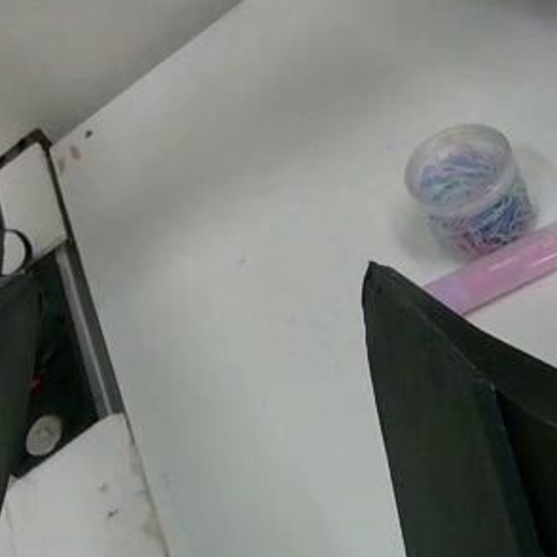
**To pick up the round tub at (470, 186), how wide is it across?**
5 cm.

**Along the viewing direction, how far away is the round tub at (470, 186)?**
40 cm.

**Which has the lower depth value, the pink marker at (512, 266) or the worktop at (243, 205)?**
The pink marker.

